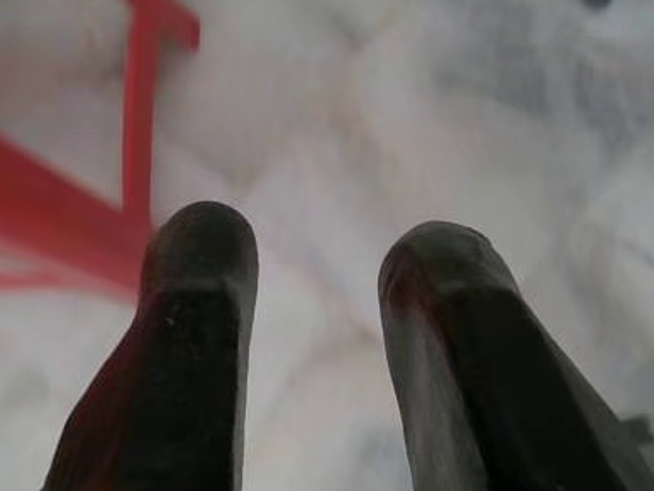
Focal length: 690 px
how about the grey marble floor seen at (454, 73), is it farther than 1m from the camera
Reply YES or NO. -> NO
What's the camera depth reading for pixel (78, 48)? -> 0.780m
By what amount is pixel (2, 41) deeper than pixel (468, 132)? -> 0.114m
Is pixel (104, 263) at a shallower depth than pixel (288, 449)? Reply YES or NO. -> YES
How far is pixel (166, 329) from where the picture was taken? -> 0.068m
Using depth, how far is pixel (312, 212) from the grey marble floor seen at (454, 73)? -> 0.200m
